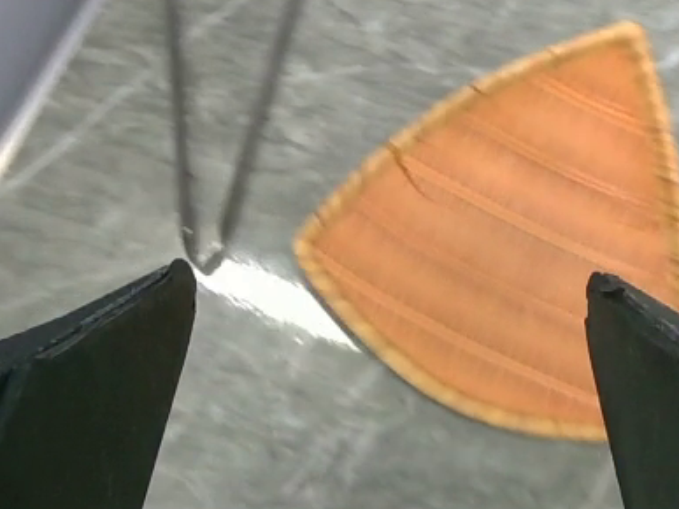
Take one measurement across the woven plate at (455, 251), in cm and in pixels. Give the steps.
Physical span ≈ 20.5 cm
Opposite edges: (406, 378), (668, 116)
Apparent span = √((668 - 406)² + (378 - 116)²) = 371 px
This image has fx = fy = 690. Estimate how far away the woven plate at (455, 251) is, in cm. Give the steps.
Depth = focal length · physical span / apparent span = 690 · 20.5 / 371 = 38.1 cm
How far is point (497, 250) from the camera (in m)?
0.394
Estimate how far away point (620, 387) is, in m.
0.124
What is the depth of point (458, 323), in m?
0.380
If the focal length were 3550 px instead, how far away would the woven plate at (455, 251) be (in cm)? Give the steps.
Depth = focal length · physical span / apparent span = 3550 · 20.5 / 371 = 196.2 cm
